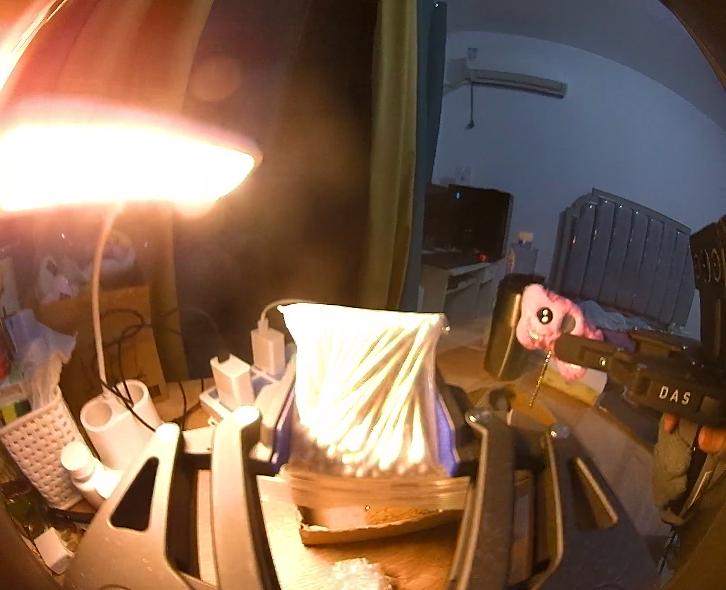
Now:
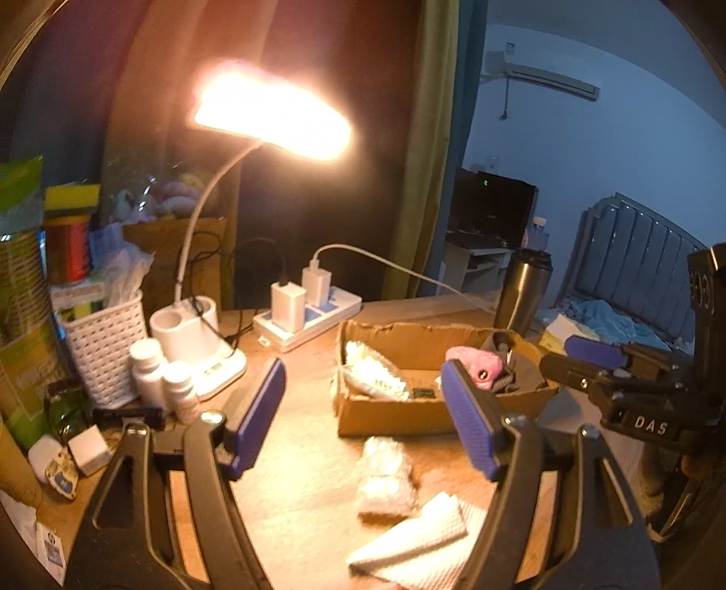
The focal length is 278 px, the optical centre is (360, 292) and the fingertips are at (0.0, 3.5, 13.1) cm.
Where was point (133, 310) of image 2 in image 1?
[54, 412]
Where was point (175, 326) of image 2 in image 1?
[105, 423]
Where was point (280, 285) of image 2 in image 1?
[219, 361]
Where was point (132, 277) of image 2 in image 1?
[48, 373]
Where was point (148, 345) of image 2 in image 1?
[77, 452]
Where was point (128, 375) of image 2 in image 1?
[69, 477]
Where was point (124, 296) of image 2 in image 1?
[44, 395]
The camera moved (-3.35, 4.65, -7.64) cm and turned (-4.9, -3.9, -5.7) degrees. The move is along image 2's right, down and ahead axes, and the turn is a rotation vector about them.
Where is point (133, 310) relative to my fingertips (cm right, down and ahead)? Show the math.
In image 1: (54, 412)
Lens distortion: too large to triangulate
Depth: about 19.9 cm
Right of the camera: about -21.6 cm
Down from the camera: about 1.7 cm
Offset = (right, down, depth) - fingertips = (-21.6, 1.7, 19.9) - (0.0, 3.5, 13.1) = (-21.6, -1.8, 6.8) cm
If I closed now, would that point be between the fingertips? no
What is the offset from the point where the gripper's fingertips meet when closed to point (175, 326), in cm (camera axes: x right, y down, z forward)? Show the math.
In image 1: (105, 423)
Lens distortion: too large to triangulate
Depth: about 26.5 cm
Right of the camera: about -21.1 cm
Down from the camera: about 3.9 cm
Offset = (right, down, depth) - fingertips = (-21.1, 3.9, 26.5) - (0.0, 3.5, 13.1) = (-21.1, 0.4, 13.4) cm
If I closed now, would that point be between the fingertips? no
